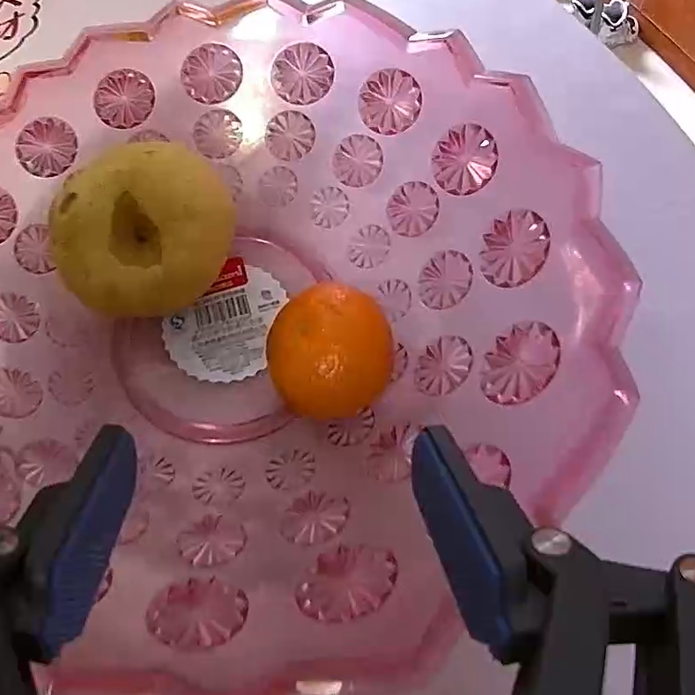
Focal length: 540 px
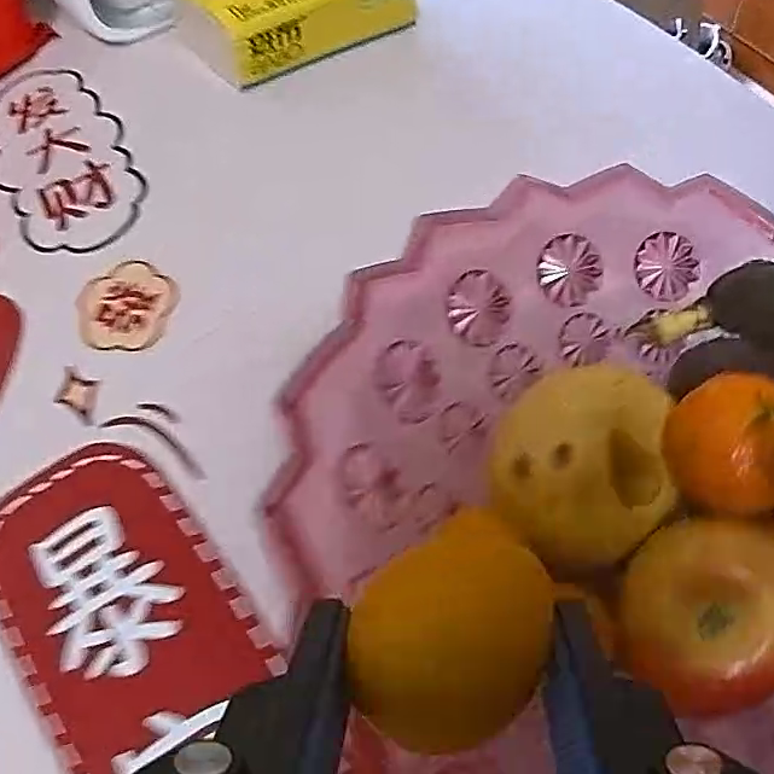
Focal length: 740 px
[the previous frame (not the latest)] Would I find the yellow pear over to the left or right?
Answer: left
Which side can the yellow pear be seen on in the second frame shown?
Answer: right
